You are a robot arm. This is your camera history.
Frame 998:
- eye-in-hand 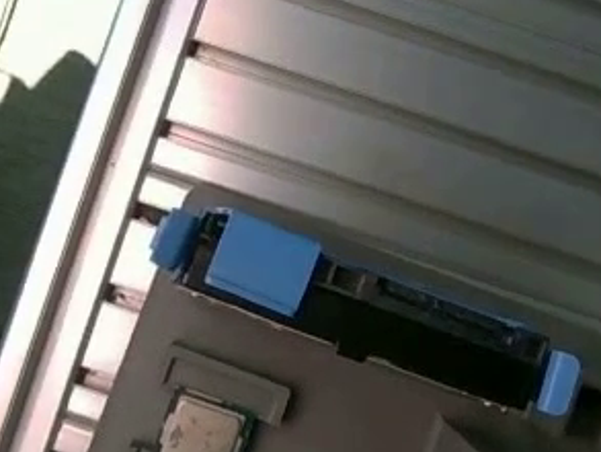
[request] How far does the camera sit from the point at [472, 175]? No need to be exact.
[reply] About 378 mm.
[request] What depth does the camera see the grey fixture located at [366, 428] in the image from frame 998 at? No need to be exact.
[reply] 365 mm.
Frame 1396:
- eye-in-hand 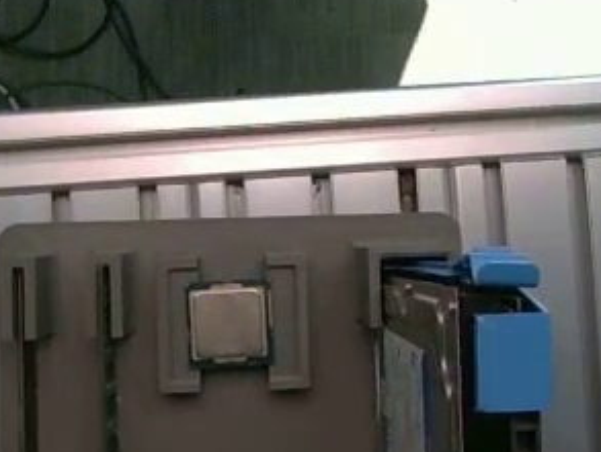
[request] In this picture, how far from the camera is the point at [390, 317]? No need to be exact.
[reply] 320 mm, roughly.
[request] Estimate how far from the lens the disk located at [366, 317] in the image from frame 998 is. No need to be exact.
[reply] It's 221 mm away.
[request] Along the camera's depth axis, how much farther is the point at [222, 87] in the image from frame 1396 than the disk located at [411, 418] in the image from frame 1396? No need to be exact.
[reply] Approximately 938 mm.
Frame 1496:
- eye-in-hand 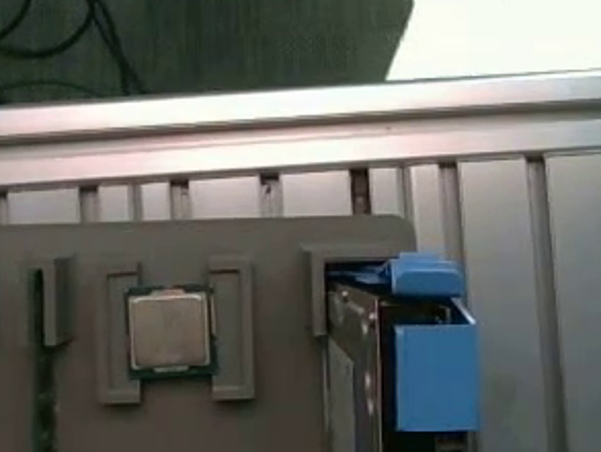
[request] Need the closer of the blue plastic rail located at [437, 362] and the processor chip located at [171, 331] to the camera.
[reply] The blue plastic rail, by the look of it.
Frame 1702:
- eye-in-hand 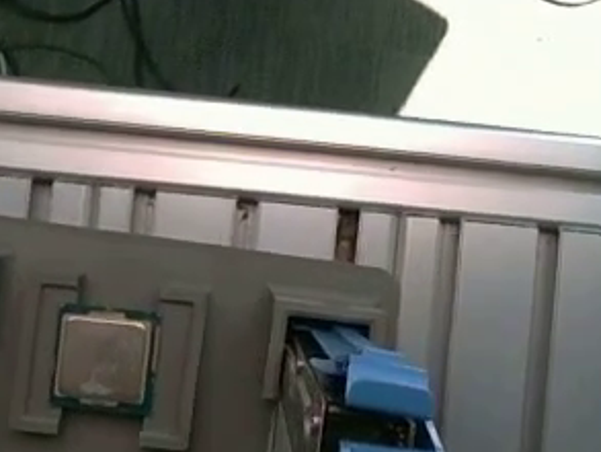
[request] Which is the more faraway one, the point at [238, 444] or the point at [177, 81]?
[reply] the point at [177, 81]
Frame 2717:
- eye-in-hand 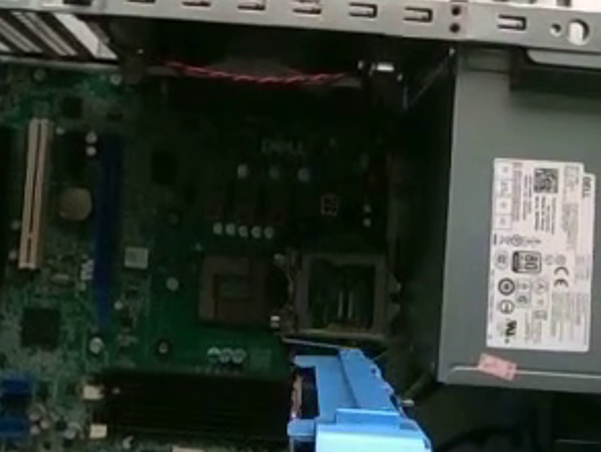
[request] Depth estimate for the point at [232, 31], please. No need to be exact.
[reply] Roughly 326 mm from the viewpoint.
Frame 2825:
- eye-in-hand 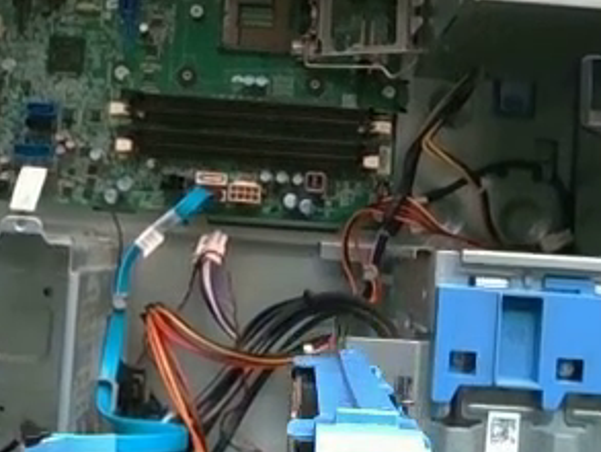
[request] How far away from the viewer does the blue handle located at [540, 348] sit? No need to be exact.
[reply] I'd say 318 mm.
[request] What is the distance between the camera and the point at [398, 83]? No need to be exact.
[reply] The depth is 477 mm.
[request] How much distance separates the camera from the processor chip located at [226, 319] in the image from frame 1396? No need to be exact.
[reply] Depth: 352 mm.
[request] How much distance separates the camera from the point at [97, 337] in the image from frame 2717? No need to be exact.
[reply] Estimated at 469 mm.
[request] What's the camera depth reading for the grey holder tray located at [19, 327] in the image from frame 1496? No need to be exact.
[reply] The grey holder tray located at [19, 327] in the image from frame 1496 sits about 325 mm away.
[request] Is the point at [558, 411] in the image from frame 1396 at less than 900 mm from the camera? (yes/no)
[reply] yes
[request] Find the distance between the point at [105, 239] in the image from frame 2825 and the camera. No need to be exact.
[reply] I'd estimate 451 mm.
